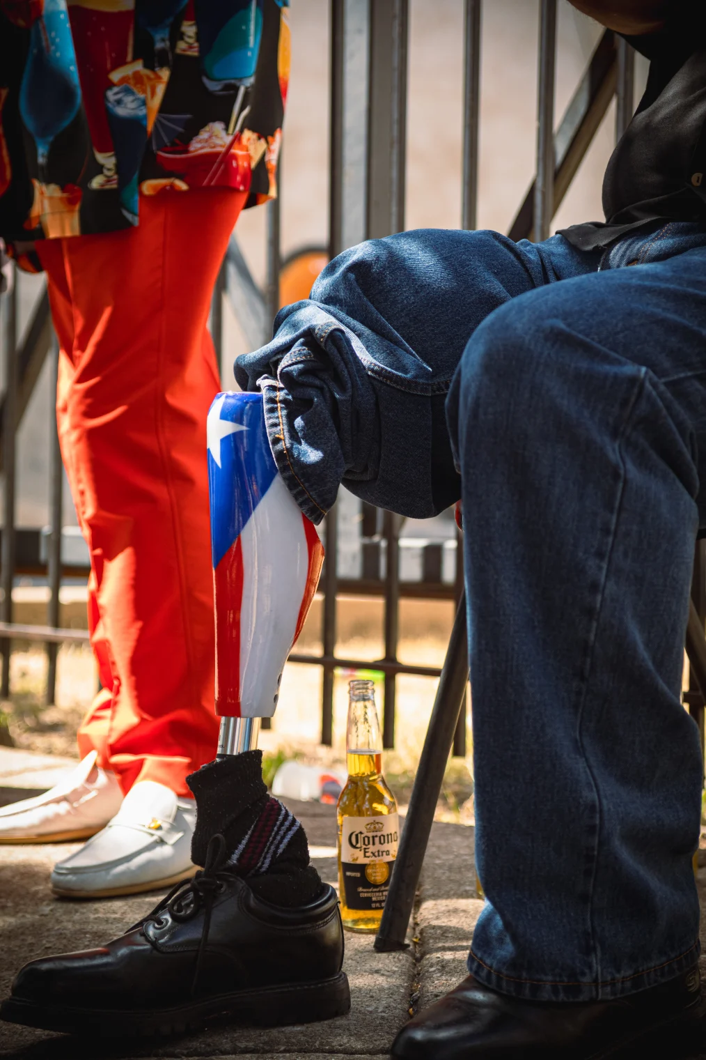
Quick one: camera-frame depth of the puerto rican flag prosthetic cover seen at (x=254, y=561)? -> Approx. 1.28m.
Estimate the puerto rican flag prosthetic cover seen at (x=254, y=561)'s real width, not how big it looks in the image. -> Approx. 0.09m.
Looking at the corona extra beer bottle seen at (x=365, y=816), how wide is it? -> Approx. 0.06m.
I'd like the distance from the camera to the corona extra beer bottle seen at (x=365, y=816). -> Approx. 1.51m.
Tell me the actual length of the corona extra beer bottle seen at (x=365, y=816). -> Approx. 0.25m.
